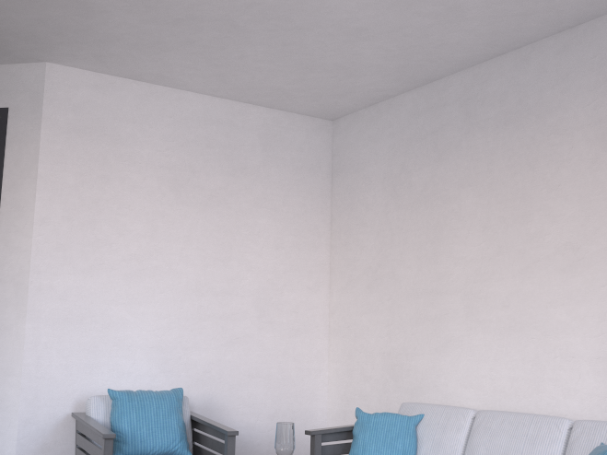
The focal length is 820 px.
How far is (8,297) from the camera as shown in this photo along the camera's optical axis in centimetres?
514

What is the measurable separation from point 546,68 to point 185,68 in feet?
7.55

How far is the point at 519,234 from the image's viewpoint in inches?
188

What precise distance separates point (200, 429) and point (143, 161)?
185 cm

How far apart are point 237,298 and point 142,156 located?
1.22 m

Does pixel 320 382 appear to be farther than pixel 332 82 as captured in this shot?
Yes

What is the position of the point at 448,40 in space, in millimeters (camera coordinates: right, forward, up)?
(855, 4824, 1109)

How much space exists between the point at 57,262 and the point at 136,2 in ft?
5.91

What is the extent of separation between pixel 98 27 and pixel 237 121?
1.56m

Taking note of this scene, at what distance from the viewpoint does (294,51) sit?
16.6 ft

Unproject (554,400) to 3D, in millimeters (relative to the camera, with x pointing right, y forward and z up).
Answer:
(1362, 4453, -935)

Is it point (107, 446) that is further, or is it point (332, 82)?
point (332, 82)

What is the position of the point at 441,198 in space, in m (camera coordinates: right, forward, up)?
(0.91, 5.38, 0.19)

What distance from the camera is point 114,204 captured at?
18.0 ft

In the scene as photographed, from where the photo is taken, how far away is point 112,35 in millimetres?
4862

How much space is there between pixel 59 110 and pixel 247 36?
142cm

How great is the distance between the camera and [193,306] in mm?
5719

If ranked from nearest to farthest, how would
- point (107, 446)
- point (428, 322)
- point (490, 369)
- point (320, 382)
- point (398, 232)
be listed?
point (107, 446) → point (490, 369) → point (428, 322) → point (398, 232) → point (320, 382)

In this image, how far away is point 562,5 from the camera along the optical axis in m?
4.32

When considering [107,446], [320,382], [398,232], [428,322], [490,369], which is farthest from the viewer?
[320,382]

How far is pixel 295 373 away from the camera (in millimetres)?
6103

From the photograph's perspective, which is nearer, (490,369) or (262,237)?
(490,369)

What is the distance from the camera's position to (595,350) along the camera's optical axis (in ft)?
14.0
